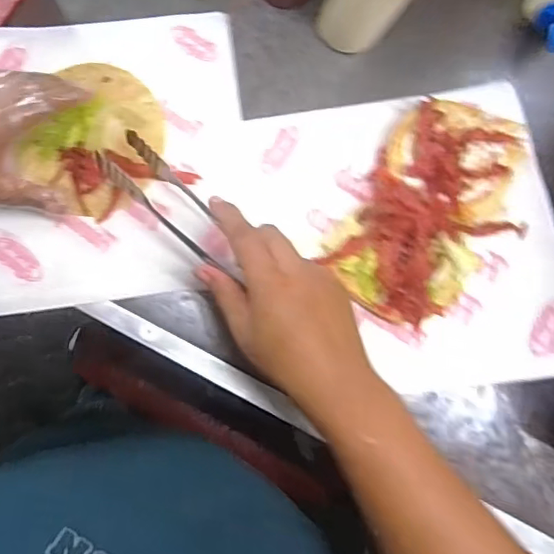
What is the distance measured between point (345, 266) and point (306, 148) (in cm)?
11.5

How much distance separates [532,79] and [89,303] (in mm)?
484

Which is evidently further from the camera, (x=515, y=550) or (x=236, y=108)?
(x=236, y=108)

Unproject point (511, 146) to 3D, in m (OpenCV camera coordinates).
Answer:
(0.189, -0.121, 0.525)

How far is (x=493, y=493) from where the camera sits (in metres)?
0.55

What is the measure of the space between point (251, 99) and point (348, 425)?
0.29m

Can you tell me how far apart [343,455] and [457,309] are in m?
0.20

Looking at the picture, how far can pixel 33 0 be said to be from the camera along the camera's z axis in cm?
48.1

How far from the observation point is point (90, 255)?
0.47 meters

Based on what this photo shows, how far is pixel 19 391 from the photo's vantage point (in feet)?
4.69

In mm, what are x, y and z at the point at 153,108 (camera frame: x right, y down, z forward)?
(-118, -161, 484)

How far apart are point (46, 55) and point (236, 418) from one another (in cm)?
67.6

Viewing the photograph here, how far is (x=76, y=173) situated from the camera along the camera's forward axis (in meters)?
0.47

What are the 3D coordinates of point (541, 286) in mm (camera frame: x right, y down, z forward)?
(214, -3, 561)

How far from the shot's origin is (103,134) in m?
0.47

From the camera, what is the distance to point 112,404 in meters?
0.99

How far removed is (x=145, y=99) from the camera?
0.48 metres

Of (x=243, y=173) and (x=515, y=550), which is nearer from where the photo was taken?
(x=515, y=550)

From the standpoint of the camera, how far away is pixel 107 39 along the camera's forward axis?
1.589ft

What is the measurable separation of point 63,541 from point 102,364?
2.487 feet
